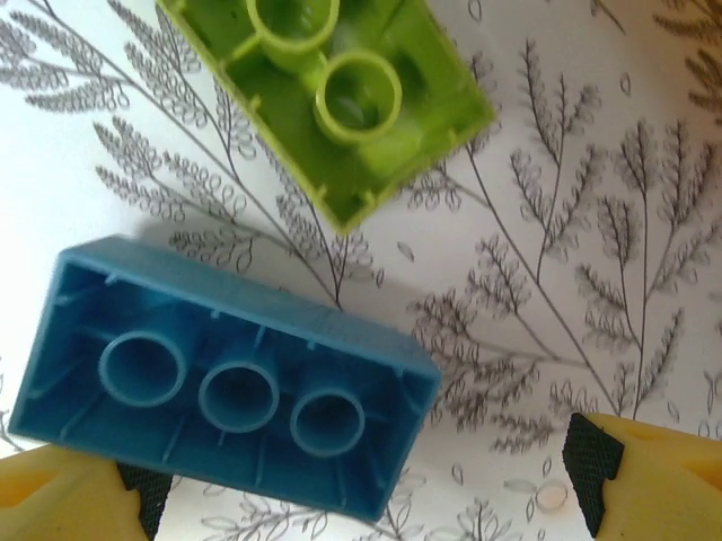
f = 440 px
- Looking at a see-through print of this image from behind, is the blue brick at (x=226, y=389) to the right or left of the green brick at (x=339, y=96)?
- right
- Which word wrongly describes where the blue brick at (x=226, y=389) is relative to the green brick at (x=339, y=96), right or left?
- right
